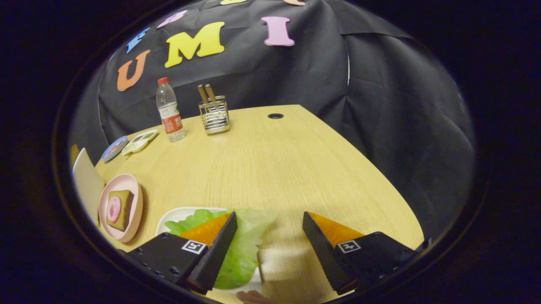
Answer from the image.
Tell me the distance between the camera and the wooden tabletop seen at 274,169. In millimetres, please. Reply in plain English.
Its depth is about 253 mm.

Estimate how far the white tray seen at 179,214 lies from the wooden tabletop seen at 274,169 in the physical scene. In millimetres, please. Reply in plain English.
Close to 191 mm.

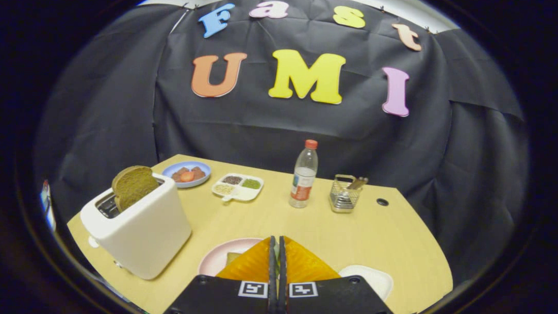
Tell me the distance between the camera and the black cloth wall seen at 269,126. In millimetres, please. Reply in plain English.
Its depth is about 806 mm.

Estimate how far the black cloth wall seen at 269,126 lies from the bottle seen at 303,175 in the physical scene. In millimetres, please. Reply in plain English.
Close to 435 mm.

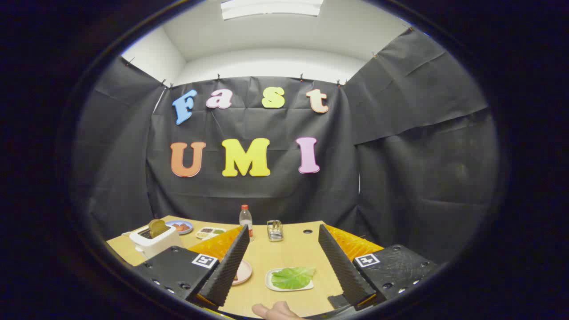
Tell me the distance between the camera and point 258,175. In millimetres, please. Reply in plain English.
Its depth is about 1016 mm.

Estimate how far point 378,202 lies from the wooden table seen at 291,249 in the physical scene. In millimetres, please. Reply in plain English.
Close to 666 mm.

